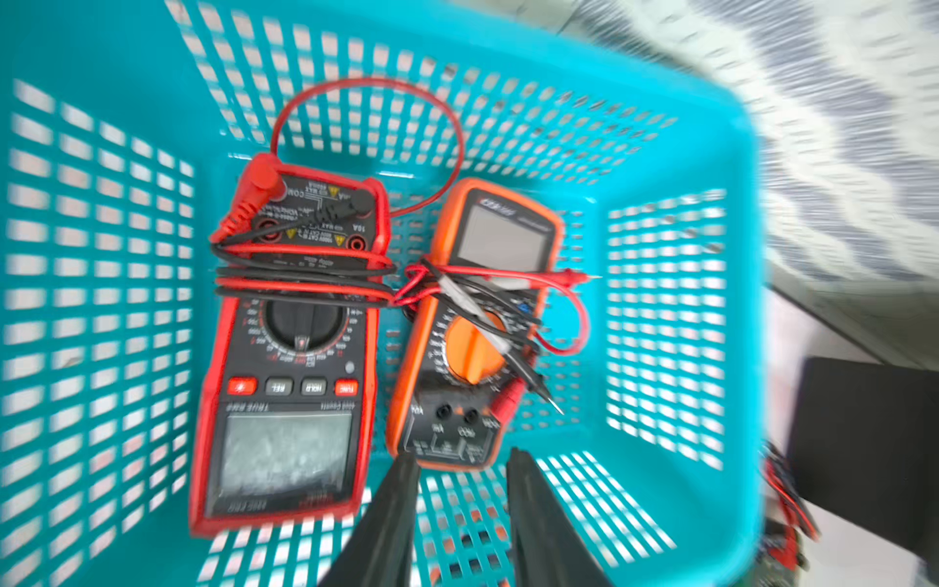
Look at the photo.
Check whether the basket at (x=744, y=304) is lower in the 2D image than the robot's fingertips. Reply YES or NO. NO.
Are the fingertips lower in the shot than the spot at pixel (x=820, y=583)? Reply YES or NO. NO.
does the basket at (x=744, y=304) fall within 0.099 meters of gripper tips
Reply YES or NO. NO.
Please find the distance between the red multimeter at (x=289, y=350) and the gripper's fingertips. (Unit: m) 0.109 meters.
